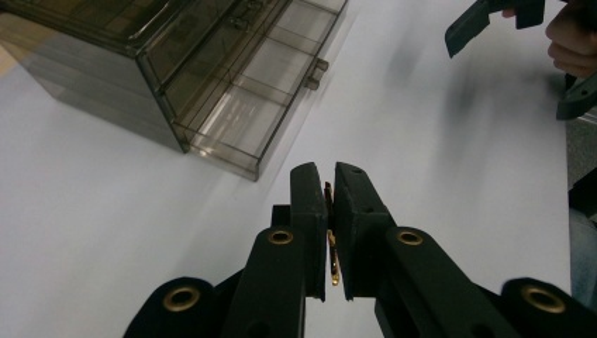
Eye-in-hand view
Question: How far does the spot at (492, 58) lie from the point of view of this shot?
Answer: 0.330 metres

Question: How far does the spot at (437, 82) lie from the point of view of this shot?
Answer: 0.310 metres

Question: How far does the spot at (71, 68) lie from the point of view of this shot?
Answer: 0.200 metres

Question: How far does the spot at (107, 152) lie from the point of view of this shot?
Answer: 0.248 metres

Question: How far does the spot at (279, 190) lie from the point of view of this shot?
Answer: 0.248 metres

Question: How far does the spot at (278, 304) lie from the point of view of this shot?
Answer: 0.052 metres

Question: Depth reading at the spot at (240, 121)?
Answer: 0.274 metres

